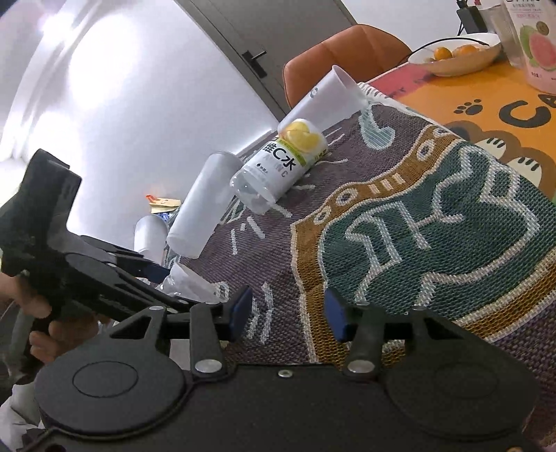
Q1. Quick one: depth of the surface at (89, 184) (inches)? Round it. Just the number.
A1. 77

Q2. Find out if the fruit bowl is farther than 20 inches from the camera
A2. Nope.

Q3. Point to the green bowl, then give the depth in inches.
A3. Not visible.

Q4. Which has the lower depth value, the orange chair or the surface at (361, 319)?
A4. surface at (361, 319)

